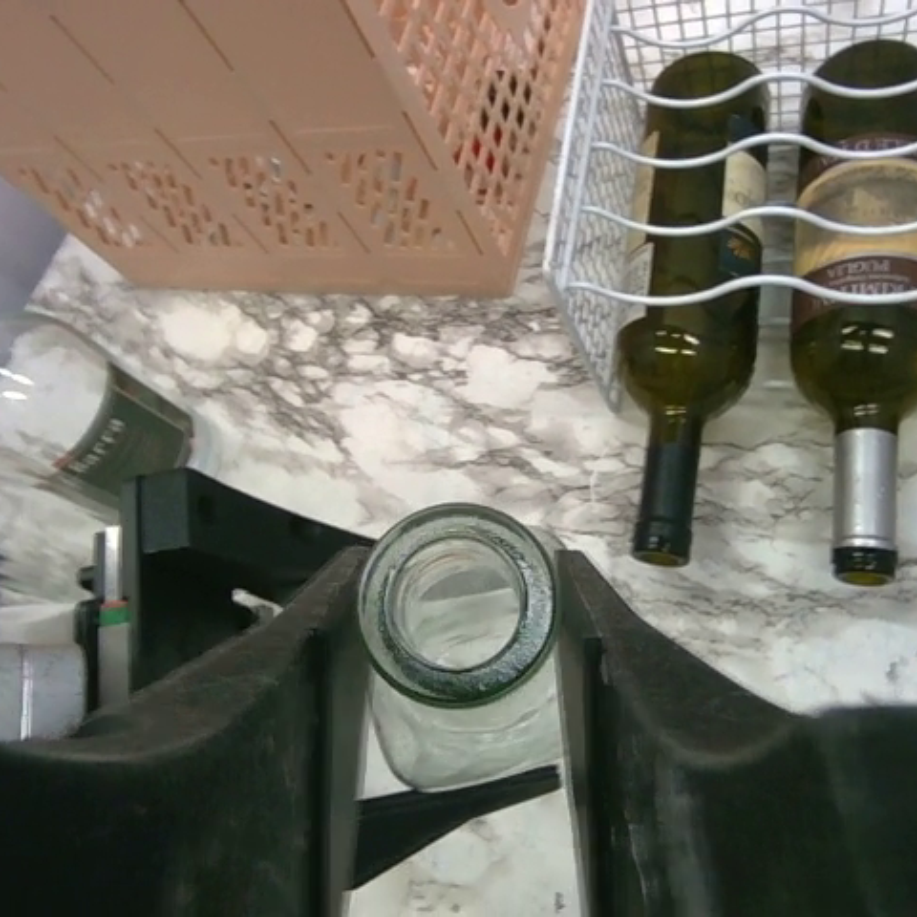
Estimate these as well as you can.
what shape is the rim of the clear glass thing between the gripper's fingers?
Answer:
round, like a ring
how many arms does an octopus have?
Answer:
eight arms
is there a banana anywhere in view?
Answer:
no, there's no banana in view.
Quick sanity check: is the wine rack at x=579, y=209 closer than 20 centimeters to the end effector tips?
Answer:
No.
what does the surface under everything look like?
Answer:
it's a white and grey marble-patterned surface.
